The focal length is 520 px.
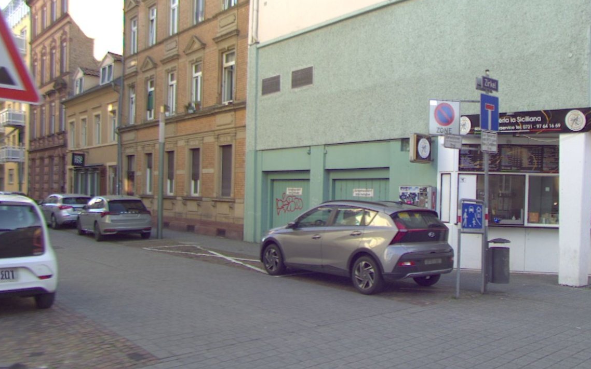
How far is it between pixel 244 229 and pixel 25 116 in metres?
32.6

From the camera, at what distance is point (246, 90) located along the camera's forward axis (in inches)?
711

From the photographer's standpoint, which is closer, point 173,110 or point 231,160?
point 231,160

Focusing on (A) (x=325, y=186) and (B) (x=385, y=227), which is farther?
(A) (x=325, y=186)

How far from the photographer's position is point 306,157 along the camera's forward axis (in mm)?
15540

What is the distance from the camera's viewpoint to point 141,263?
11814 mm

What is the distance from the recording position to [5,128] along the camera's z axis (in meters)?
48.6

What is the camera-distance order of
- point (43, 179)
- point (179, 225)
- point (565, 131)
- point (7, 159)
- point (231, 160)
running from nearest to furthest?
point (565, 131) → point (231, 160) → point (179, 225) → point (43, 179) → point (7, 159)

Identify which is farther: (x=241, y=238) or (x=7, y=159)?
(x=7, y=159)

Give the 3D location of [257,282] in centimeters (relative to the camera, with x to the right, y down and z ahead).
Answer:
(-66, 169, 923)

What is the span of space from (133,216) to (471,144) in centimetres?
1130

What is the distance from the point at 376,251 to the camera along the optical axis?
811 cm

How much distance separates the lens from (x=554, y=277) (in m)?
9.90

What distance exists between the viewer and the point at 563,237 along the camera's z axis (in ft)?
31.0

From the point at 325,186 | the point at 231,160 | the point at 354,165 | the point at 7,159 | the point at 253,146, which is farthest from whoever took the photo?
the point at 7,159

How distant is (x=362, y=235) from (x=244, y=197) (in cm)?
997

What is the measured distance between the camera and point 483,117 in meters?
8.39

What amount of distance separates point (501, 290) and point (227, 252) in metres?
7.52

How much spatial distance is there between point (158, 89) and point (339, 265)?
1732 cm

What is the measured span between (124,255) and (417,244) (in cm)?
826

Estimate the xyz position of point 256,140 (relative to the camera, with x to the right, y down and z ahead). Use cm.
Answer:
(-127, -138, 1741)

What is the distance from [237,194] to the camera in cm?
1843

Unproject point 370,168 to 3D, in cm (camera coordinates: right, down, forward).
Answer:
(201, -40, 1369)
